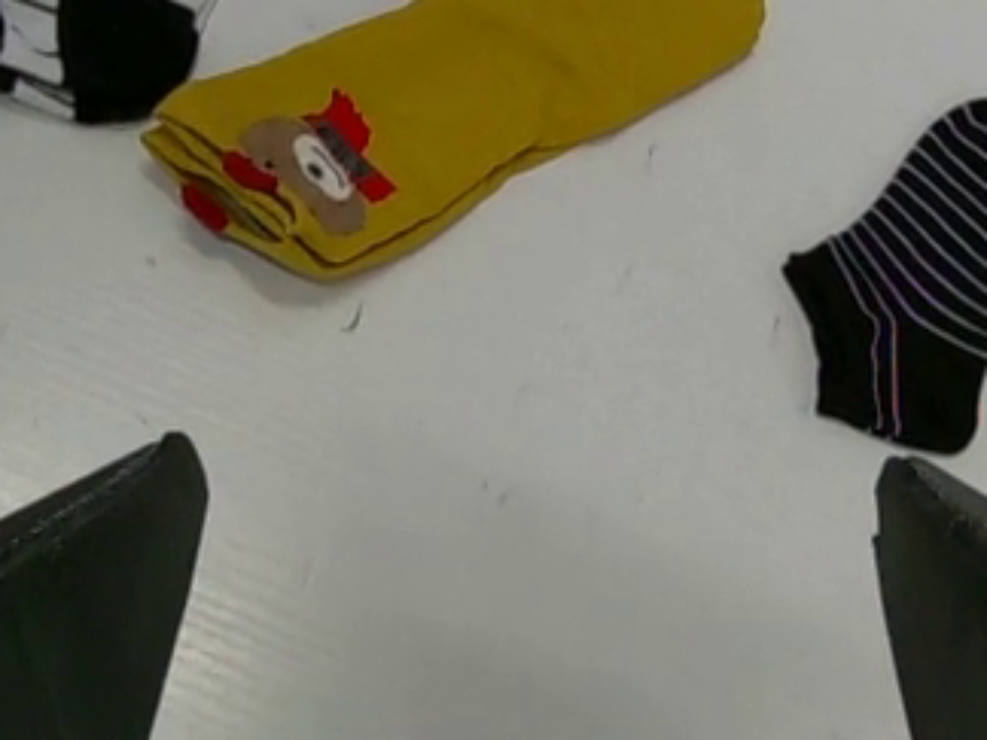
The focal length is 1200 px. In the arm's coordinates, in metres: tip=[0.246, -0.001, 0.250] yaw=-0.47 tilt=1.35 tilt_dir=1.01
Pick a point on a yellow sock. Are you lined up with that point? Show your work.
Yellow sock: pixel (333, 153)
Where the gripper would land if lowered vertically: (269, 726)
Offset right in the picture ≈ -0.005 m, after correcting for the viewing angle (in raw pixels, the point is right of the landing spot)
Offset up in the picture ≈ 0.193 m
Picture right, in the arm's axes = (cos(yaw), sin(yaw)) = (cos(-0.47), sin(-0.47)) = (0.892, -0.453)
Picture up, in the arm's axes = (-sin(yaw), cos(yaw)) = (0.453, 0.892)
Move = offset right · picture right + offset up · picture up = -0.005 · (0.892, -0.453) + 0.193 · (0.453, 0.892) = (0.083, 0.174) m
Goal = tip + move = (0.246, -0.001) + (0.083, 0.174) = (0.329, 0.173) m
Distance to move = √(0.083² + 0.174²) = 0.193 m
Lined up (within 0.02 m)? 0.193 ≥ 0.02, so no
